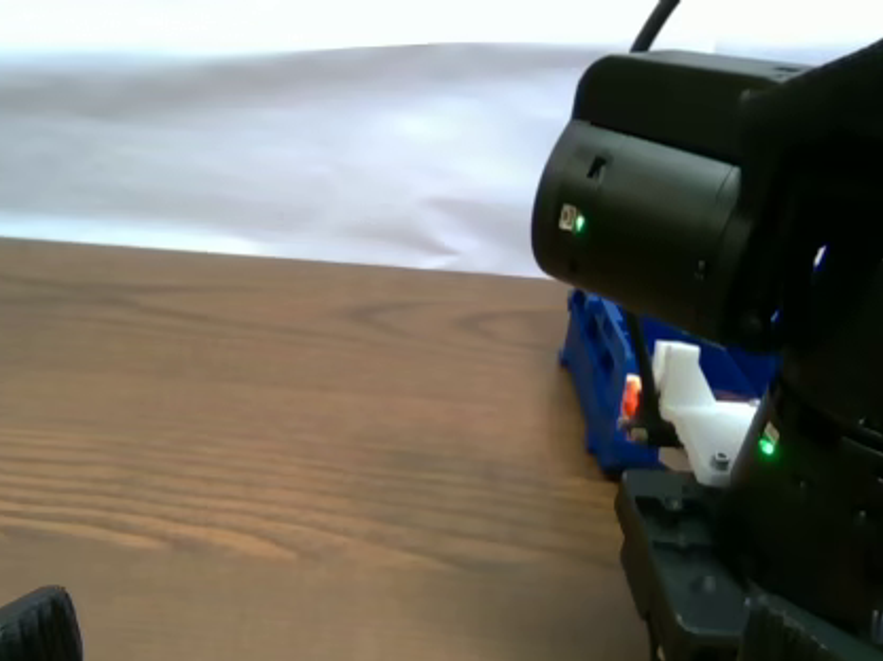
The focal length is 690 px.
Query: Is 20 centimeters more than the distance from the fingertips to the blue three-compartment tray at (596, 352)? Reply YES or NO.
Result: NO
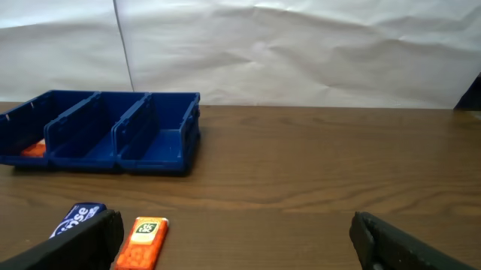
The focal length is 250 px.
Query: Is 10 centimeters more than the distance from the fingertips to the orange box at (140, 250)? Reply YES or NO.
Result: NO
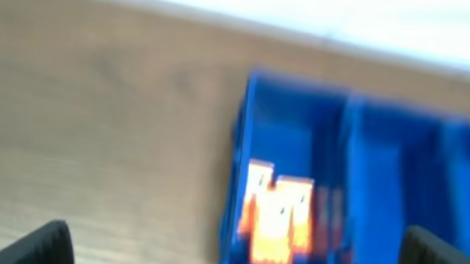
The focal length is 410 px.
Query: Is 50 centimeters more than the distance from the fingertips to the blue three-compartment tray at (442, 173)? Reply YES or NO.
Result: YES
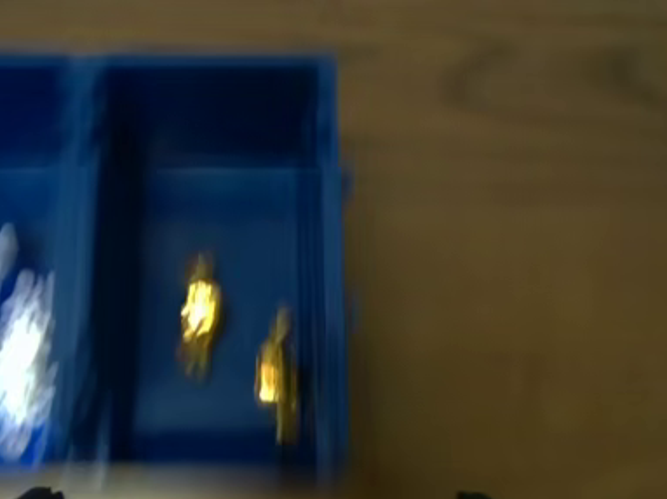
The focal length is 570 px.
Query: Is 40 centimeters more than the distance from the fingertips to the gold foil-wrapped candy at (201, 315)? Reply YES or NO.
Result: YES
